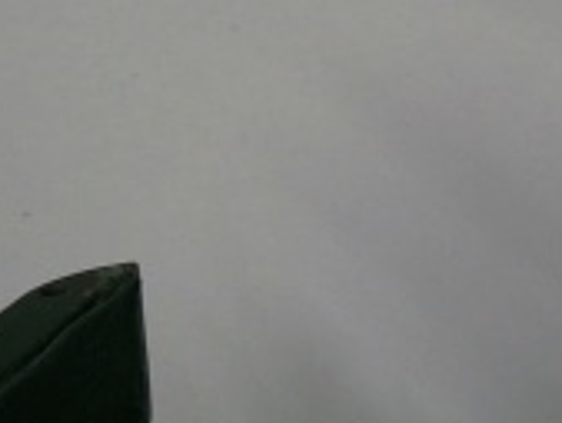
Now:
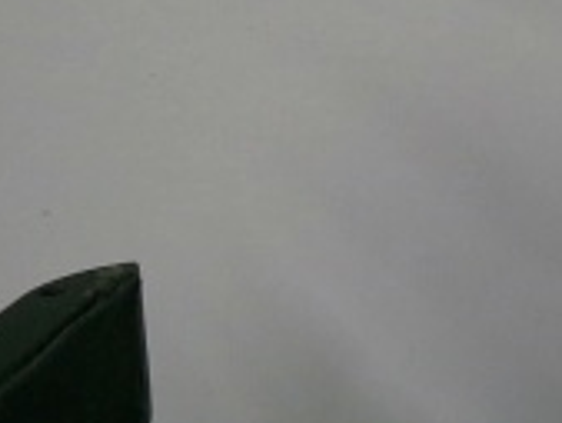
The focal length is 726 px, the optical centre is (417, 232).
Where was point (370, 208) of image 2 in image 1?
[355, 208]
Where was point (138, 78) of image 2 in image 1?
[119, 78]
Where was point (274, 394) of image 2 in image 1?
[258, 397]
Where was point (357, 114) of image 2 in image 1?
[342, 114]
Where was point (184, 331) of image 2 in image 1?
[167, 333]
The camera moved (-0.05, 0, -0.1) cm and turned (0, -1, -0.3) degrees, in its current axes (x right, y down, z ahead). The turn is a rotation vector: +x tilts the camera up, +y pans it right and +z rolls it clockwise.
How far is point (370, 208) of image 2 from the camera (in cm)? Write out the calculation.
Same point in image 1: (355, 208)
Lens distortion: small
Corrected for the turn = (355, 208) rotated by (0, 1, 0.3) degrees = (368, 208)
Parallax in x = 368 − 370 = -2 px, too small to triangulate
Depth by eye ≈ 16.8 cm
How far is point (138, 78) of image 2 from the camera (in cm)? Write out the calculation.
Same point in image 1: (119, 78)
Lens distortion: small
Corrected for the turn = (119, 78) rotated by (0, 1, 0.3) degrees = (135, 78)
Parallax in x = 135 − 138 = -3 px, too small to triangulate
Depth by eye ≈ 19.8 cm
